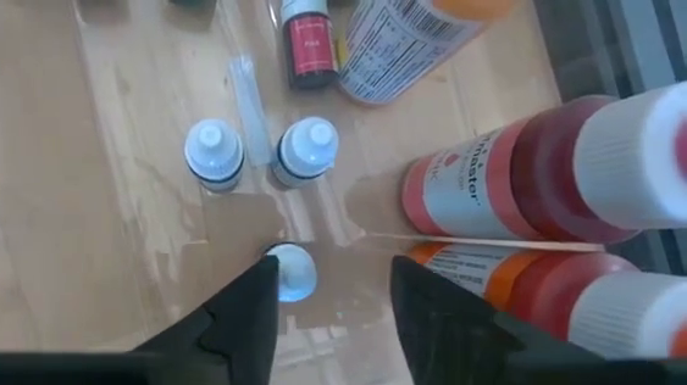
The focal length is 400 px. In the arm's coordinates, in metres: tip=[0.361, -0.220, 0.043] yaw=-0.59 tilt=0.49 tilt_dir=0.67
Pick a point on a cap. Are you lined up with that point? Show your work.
Cap: pixel (631, 144)
Going straight down, the gripper lands at: (302, 281)
Gap right in the picture ≈ 0.047 m
Gap up in the picture ≈ 0.029 m
Picture right, in the arm's axes = (cos(yaw), sin(yaw)) = (cos(-0.59), sin(-0.59)) = (0.831, -0.556)
Picture up, in the arm's axes = (-sin(yaw), cos(yaw)) = (0.556, 0.831)
Move = gap right × picture right + gap up × picture up = 0.047 × (0.831, -0.556) + 0.029 × (0.556, 0.831) = (0.055, -0.002) m
Goal = tip + move = (0.361, -0.220) + (0.055, -0.002) = (0.416, -0.222) m
Length of the move = √(0.055² + (-0.002)²) = 0.055 m
Lined up (within 0.02 m)? 0.055 ≥ 0.02, so no
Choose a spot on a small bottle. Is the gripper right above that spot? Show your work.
Small bottle: pixel (214, 144)
Going straight down, the gripper lands at: (302, 281)
Gap right in the picture ≈ -0.033 m
Gap up in the picture ≈ 0.040 m
Picture right, in the arm's axes = (cos(yaw), sin(yaw)) = (cos(-0.59), sin(-0.59)) = (0.831, -0.556)
Picture up, in the arm's axes = (-sin(yaw), cos(yaw)) = (0.556, 0.831)
Move = gap right × picture right + gap up × picture up = -0.033 × (0.831, -0.556) + 0.040 × (0.556, 0.831) = (-0.005, 0.052) m
Goal = tip + move = (0.361, -0.220) + (-0.005, 0.052) = (0.356, -0.168) m
Length of the move = √((-0.005)² + 0.052²) = 0.052 m
Lined up (within 0.02 m)? 0.052 ≥ 0.02, so no
